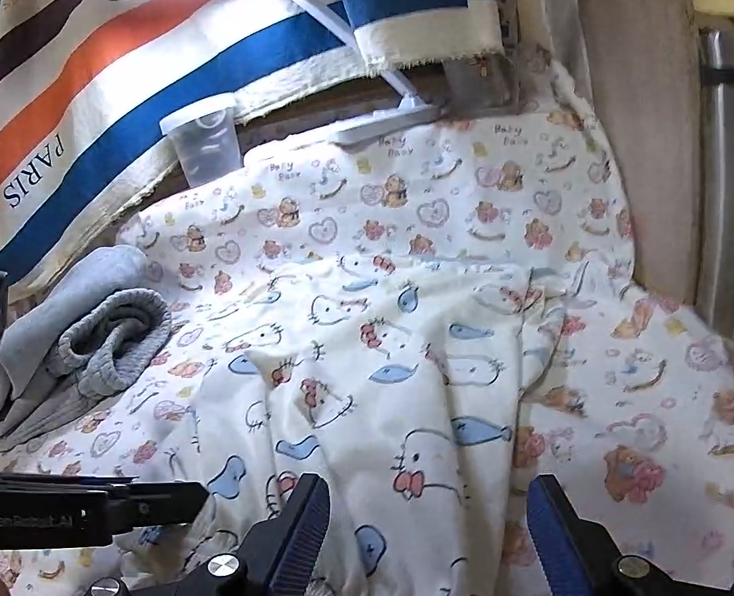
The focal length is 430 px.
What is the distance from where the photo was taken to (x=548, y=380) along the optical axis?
0.812 ft

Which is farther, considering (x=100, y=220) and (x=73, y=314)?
(x=100, y=220)

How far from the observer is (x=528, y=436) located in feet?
0.672

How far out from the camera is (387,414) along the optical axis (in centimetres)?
20.5

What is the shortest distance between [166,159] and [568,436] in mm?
570

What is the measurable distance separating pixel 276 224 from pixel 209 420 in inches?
12.98

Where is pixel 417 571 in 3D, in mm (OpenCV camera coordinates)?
(15, 93, 124)

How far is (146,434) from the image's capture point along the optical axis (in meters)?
0.288

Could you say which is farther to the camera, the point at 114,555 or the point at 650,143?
the point at 650,143

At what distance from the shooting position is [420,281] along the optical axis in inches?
14.00

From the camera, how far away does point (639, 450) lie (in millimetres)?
173

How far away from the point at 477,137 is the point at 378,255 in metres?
0.175

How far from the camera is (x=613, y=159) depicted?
37.1 centimetres

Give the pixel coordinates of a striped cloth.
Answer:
(79, 97)

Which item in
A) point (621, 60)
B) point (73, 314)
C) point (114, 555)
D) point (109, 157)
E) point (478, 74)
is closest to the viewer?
point (114, 555)

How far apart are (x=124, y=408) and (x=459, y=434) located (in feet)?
0.992

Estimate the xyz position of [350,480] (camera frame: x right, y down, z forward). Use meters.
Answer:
(-0.008, 0.075, 0.166)

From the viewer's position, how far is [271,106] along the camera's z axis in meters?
0.502
